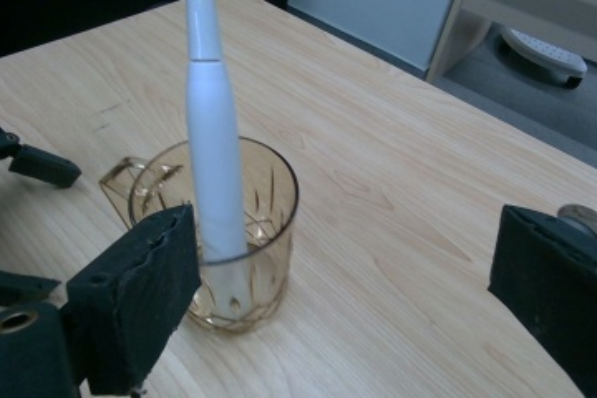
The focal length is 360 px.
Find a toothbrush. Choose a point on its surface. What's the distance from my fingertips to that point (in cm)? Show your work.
Where the fingertips would meet: at (343, 219), depth ≈ 11.2 cm
Toothbrush: at (213, 136), depth ≈ 16.6 cm
Forward = object depth - fingertip depth = 16.6 - 11.2 = 5.4 cm
Right of the fingertips ≈ -5.6 cm
Down from the fingertips ≈ -3.5 cm
Straight-line distance = sqrt(forward^2 + right^2 + down^2) = sqrt(5.4^2 + (-5.6)^2 + (-3.5)^2) = 8.5 cm
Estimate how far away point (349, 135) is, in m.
0.351
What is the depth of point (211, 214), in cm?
18.2
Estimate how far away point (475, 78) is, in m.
1.486
